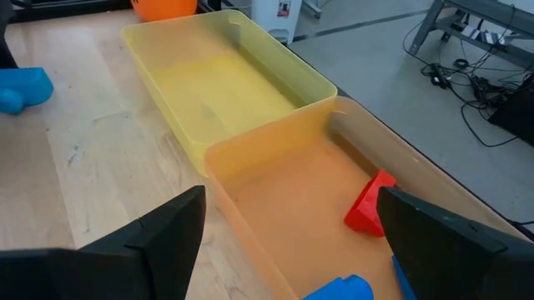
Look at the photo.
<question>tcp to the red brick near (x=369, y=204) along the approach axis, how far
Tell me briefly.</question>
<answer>13.0 cm.</answer>
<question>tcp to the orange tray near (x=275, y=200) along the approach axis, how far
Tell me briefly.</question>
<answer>16.0 cm.</answer>
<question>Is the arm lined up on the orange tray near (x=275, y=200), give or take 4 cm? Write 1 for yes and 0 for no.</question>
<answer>0</answer>
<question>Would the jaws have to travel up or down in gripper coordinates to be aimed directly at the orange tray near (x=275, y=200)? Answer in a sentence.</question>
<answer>Move down.</answer>
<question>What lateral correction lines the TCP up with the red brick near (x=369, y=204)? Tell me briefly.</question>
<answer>Maybe 8.7 cm to the right.</answer>
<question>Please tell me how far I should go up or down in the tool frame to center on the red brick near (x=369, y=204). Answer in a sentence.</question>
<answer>You'd move 8.4 cm down.</answer>
